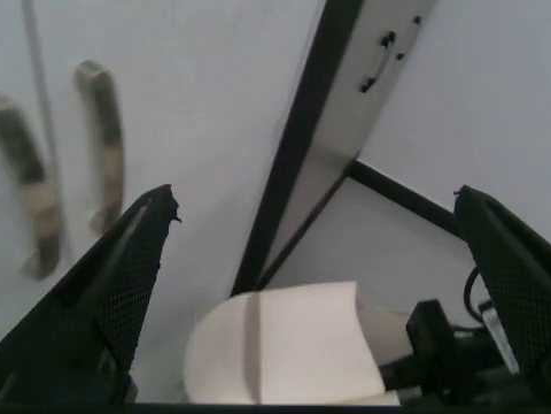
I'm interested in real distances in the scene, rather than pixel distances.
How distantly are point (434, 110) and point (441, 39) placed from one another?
188 mm

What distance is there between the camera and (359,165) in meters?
1.23

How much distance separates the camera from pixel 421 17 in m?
0.86

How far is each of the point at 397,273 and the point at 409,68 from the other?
1.913 feet

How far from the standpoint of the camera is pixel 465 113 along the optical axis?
1.01 meters

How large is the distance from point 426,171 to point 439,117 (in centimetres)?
17.6

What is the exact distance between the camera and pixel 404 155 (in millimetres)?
1153

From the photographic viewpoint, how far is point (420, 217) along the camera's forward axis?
1248mm

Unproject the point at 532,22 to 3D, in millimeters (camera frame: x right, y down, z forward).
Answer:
(595, -428, 848)

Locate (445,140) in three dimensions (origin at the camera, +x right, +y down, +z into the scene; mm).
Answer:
(494, -193, 1074)

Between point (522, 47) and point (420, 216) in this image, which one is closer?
point (522, 47)

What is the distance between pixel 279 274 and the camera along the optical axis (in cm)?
101.3

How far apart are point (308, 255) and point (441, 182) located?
1.572ft

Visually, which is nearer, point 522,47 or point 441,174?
point 522,47

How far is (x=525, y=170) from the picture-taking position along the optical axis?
1.02 m

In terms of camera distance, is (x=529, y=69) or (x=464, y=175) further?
(x=464, y=175)

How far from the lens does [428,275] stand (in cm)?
112.7

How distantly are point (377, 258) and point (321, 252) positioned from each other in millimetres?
176

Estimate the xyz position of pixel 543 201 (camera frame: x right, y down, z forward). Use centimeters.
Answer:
(76.8, -1.5, 104.4)

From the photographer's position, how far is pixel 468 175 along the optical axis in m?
1.10

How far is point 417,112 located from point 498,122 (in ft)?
0.70
